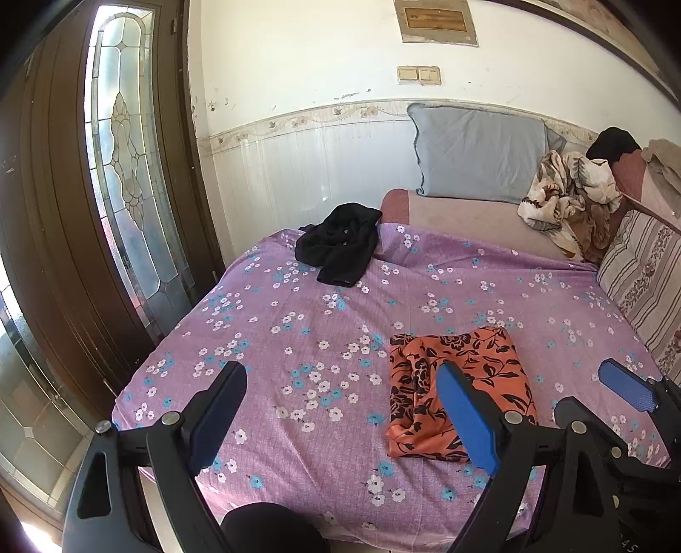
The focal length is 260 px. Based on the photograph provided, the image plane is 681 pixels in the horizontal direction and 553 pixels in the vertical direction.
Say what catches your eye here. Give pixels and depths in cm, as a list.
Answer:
- black garment (340, 245): 80.8 cm
- pillow (476, 153): 76.1 cm
- bed (298, 297): 71.6 cm

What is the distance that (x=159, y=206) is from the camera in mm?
863

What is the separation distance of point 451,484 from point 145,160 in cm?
131.2

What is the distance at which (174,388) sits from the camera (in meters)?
0.438

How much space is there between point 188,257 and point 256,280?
1.680 ft

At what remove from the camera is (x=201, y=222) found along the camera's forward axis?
3.675 ft

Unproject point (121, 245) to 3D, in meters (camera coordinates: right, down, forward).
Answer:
(-0.792, -0.169, 0.706)

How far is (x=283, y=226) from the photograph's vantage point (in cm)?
123.6

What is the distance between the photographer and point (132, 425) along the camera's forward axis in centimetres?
35.0

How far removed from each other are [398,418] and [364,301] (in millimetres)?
392

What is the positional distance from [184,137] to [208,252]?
0.596 metres

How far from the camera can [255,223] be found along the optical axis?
1259 mm

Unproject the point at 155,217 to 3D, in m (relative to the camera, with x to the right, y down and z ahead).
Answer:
(-0.750, -0.302, 0.852)

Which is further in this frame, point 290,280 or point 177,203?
point 177,203

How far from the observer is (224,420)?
0.087 m

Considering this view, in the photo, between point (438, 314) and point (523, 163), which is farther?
point (523, 163)

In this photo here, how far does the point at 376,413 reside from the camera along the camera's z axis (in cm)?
38.7

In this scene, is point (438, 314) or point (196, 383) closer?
point (196, 383)
